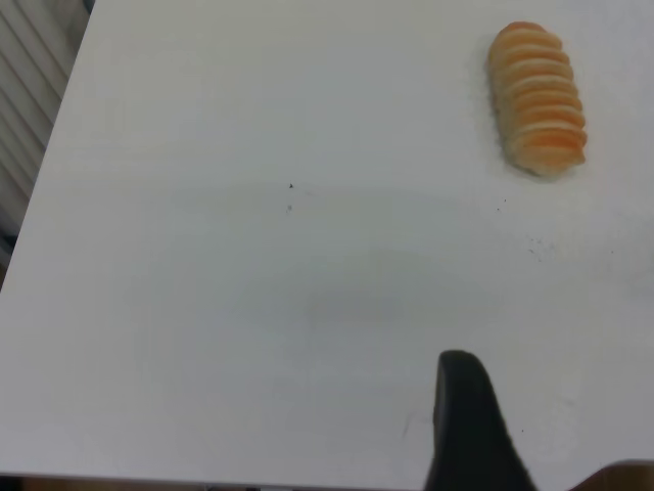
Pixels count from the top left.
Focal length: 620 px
Query: Is point x=586, y=95 more than 30 centimetres from where the picture was taken?
Result: yes
Query: Does the camera see point x=419, y=109 at a greater distance than point x=470, y=265?
Result: yes
Query: whats closer to the camera point x=301, y=36 or point x=521, y=142
Tell me briefly.
Result: Looks like point x=521, y=142.
Query: Guess how far point x=288, y=153 is from the lens. Answer in cm. No need to be exact. Tell me briefly.
Result: 53 centimetres from the camera.
Query: For this image, determine the depth of point x=376, y=436. Answer in cm. No need to be exact. Tell me briefly.
Result: 42 centimetres or so.
